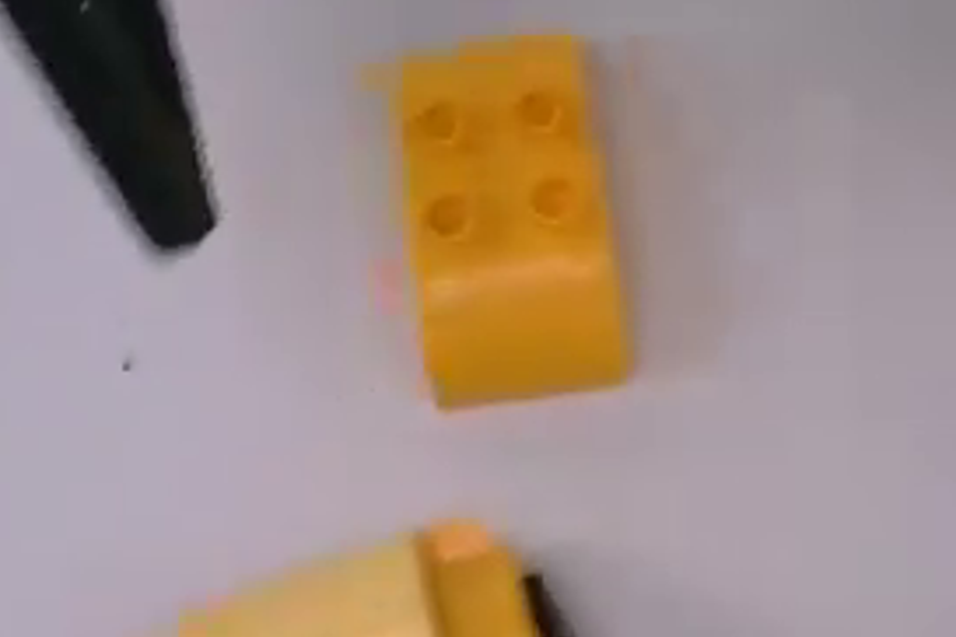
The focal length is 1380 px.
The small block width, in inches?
1.2 inches
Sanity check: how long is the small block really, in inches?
2.4 inches
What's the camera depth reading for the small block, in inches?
8.3 inches
